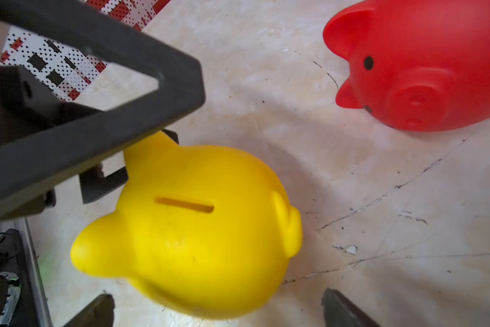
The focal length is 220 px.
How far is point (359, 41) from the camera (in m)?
0.14
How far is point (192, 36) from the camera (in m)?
0.35
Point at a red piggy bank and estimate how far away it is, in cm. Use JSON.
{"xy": [432, 54], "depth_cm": 11.2}
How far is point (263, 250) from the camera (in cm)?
9.1
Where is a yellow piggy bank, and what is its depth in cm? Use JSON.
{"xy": [199, 236], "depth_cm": 8.7}
